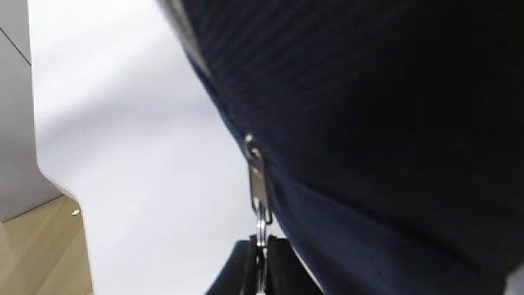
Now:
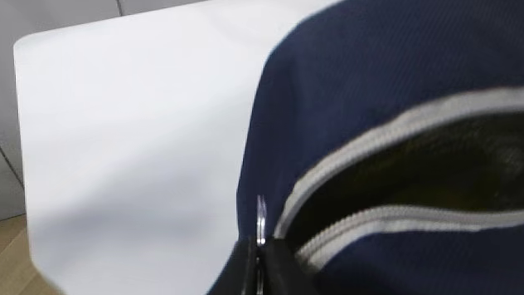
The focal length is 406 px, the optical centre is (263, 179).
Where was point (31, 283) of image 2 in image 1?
hidden
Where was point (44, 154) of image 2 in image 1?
[53, 57]
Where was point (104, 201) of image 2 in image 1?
[117, 90]
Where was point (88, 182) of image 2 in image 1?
[99, 74]
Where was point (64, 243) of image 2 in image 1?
[72, 142]
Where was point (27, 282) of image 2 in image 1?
hidden
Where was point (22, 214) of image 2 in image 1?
hidden
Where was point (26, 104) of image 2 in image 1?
[37, 13]
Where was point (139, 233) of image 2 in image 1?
[158, 118]
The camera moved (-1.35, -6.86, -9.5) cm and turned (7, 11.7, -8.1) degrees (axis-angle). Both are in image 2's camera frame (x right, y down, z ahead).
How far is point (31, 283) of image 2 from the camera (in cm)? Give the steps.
In image 1: hidden, so can't triangulate
Depth by eye ~ 113.5 cm
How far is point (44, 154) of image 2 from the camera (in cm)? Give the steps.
In image 1: (53, 57)
Lens distortion: small
With the camera's turn undone = (53, 57) rotated by (-7, -11.7, 8.1) degrees = (-37, 60)
Shift in y = 60 - 154 = -94 px
Pixels from centre = 60 - 179 = -119 px
Depth = (focal length * move down - pixels from centre * move ahead) / shift = (406 * (-6.86) - (-119) * (-9.5)) / (-94) = (-2785.16 - 1130.5) / (-94) = -3915.66 / (-94) = 41.7 cm
